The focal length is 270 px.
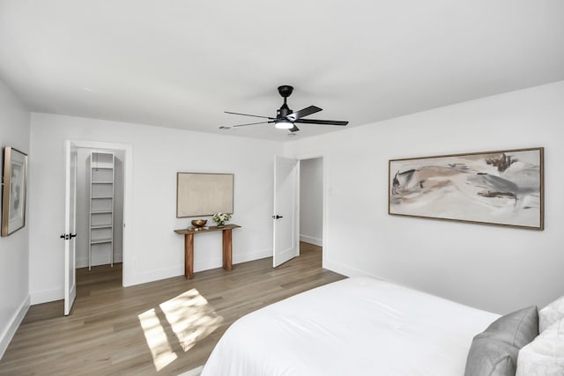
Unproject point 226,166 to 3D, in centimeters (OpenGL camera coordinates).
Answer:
(-103, 40, -502)

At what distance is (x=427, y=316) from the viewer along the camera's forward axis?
1.79m

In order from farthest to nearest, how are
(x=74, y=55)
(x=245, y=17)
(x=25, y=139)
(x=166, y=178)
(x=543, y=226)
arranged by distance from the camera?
(x=166, y=178)
(x=25, y=139)
(x=543, y=226)
(x=74, y=55)
(x=245, y=17)

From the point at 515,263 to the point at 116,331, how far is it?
4133 millimetres

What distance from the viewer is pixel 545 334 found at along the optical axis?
3.54 feet

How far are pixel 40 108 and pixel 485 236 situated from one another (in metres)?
5.43

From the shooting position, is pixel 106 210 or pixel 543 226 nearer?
pixel 543 226

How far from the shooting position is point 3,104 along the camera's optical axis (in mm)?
2443

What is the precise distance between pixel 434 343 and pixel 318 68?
2.03 meters

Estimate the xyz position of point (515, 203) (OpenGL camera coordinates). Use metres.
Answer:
(2.35, -0.16, -2.70)

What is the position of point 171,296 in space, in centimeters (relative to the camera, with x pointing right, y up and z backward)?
(-151, -148, -365)

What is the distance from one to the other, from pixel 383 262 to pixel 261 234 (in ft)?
8.15

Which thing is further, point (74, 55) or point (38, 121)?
point (38, 121)

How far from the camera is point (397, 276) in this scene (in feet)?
12.2

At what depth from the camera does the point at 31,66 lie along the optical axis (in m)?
2.16

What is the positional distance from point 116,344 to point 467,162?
4.09 m

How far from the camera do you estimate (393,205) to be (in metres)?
3.77

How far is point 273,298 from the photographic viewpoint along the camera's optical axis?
3.55m

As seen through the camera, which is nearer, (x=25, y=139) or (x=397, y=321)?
(x=397, y=321)

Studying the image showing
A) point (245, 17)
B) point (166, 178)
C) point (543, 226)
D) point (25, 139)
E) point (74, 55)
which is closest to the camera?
point (245, 17)

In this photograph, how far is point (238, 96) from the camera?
9.29 feet

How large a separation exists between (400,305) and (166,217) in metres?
3.70

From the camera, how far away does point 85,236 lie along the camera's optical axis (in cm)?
493
